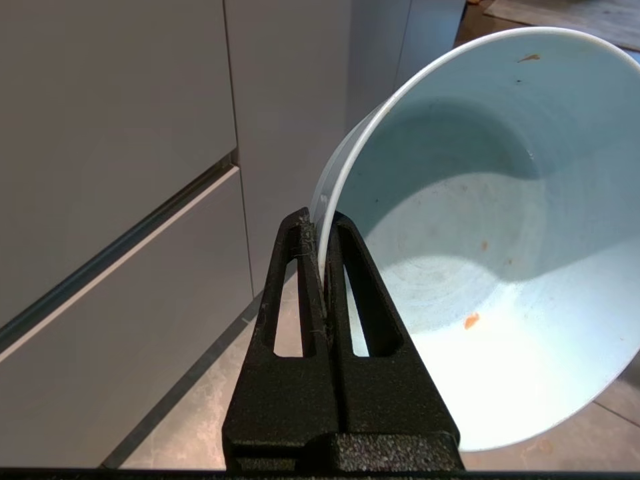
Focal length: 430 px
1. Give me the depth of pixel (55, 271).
~36.7cm
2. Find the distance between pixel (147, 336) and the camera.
~54.0cm
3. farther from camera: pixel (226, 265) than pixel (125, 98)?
Yes
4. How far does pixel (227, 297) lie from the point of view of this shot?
~70.0cm
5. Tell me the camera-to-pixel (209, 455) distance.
~69.6cm
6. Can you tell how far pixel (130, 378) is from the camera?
~54.7cm
